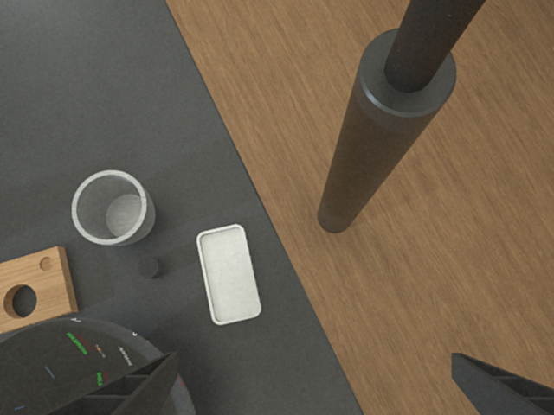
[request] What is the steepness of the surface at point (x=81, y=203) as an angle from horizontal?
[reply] ~87 deg
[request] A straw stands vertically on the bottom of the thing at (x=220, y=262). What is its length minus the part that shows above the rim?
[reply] ~8 mm
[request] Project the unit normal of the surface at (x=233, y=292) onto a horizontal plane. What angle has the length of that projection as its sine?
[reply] ~0 deg
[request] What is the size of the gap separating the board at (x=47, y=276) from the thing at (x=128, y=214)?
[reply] ~38 mm
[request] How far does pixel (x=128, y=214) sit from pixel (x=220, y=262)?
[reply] ~96 mm
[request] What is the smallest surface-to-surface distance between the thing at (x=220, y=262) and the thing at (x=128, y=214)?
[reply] ~41 mm
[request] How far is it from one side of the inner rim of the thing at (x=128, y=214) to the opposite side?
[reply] ~55 mm
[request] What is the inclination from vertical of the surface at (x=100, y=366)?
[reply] ~43 deg
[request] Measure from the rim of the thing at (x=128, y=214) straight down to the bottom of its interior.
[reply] ~47 mm
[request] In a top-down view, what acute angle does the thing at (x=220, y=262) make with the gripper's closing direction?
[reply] ~77 deg
